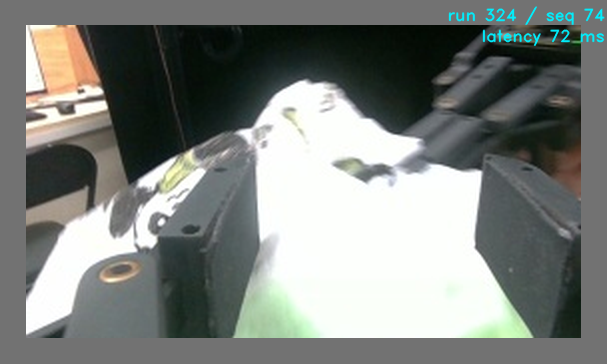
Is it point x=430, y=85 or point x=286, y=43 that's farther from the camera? Point x=286, y=43 sits farther back.
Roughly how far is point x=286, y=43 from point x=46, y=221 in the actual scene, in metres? I get 1.03 meters.
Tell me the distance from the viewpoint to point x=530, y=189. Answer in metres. Close to 0.08 meters.
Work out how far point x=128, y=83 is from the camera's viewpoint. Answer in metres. It's 1.44 meters away.
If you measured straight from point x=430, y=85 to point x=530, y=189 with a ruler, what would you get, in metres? Roughly 1.19 meters in a straight line.
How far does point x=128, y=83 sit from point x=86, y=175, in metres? They're about 0.35 meters apart.
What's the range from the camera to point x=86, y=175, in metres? Estimated at 1.27 meters.
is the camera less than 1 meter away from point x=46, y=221 no
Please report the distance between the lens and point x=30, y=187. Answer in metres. 1.15 meters.
